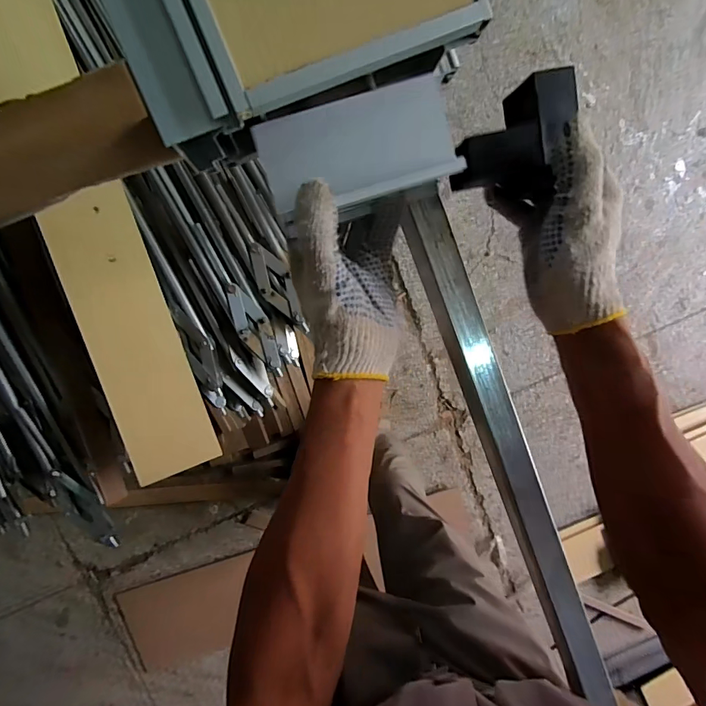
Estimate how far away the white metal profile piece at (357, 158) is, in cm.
29.4
